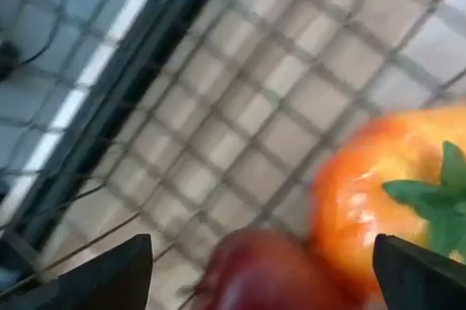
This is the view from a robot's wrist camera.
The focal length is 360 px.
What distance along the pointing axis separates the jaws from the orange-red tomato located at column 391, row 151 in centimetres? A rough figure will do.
3
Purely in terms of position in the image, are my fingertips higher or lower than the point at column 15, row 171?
lower
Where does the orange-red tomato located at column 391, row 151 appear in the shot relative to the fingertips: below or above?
above
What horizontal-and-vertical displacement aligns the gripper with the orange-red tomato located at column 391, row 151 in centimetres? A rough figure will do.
right 5; up 2
